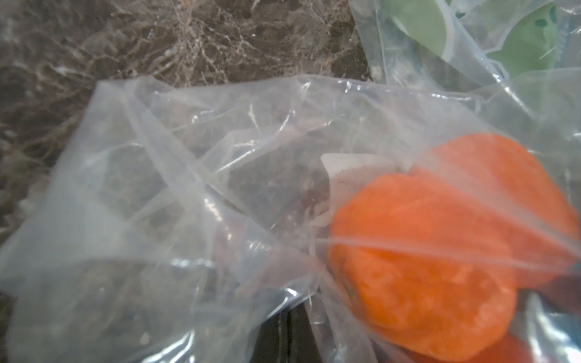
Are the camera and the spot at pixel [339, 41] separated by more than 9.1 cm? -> yes
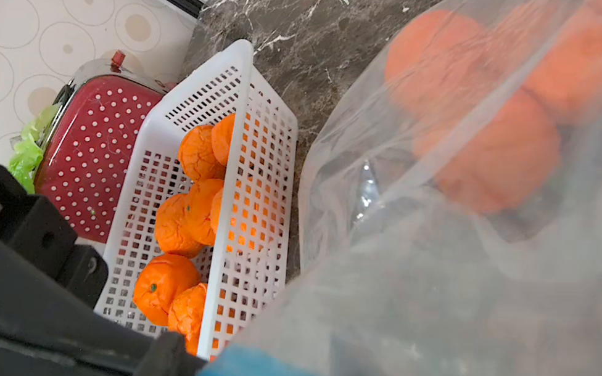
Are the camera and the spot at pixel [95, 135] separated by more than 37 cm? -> yes
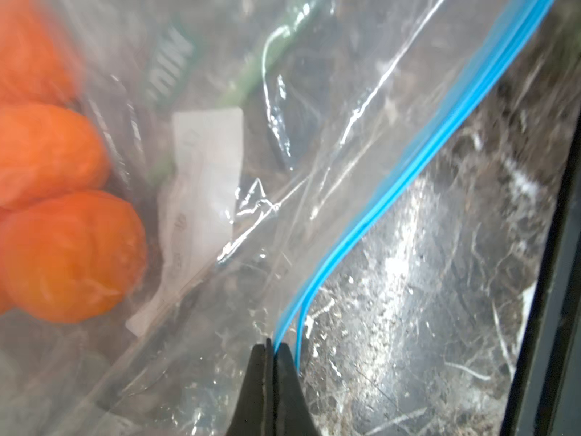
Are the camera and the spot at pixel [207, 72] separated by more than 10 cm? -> yes
